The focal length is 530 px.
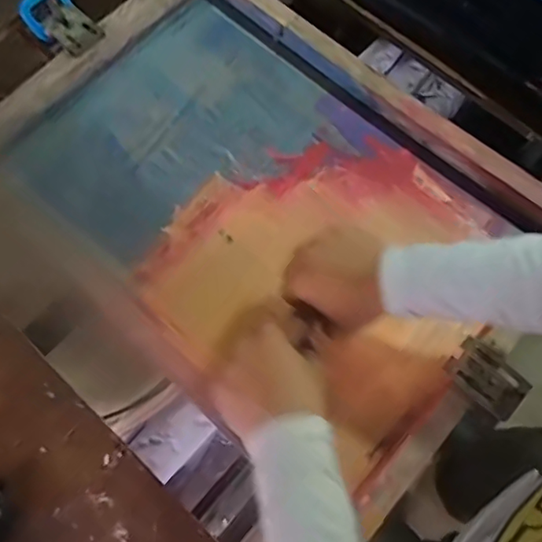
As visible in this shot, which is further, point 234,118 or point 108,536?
point 234,118

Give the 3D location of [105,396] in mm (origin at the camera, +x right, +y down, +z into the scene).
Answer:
(-358, 273, 1167)

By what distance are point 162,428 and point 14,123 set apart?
790 millimetres

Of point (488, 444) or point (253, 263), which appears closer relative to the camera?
point (253, 263)

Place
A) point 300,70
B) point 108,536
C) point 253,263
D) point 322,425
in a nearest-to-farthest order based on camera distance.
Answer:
point 322,425 < point 108,536 < point 253,263 < point 300,70

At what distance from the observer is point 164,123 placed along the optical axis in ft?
2.272

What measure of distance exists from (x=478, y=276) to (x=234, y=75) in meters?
0.452

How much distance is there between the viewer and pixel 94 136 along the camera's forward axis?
69.3 cm

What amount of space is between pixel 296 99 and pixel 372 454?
446 mm

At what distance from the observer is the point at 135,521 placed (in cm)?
55.8

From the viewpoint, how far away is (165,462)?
122.3 centimetres

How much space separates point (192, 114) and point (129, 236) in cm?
18.5

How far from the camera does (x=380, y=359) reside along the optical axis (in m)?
0.574

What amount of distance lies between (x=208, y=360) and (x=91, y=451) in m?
0.154

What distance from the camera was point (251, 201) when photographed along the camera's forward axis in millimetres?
653

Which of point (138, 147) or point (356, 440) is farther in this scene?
point (138, 147)

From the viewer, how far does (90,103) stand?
0.710 metres

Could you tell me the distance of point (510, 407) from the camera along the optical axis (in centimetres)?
54.3

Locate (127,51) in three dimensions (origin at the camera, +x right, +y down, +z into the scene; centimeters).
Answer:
(-19.9, -30.7, 73.0)

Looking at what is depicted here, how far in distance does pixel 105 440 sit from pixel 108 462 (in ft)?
0.078

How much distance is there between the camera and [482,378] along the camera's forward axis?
550 millimetres

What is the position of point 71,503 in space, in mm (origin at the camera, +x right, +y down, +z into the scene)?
(-206, 241, 563)

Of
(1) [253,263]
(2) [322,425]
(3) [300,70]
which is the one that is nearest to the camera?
(2) [322,425]
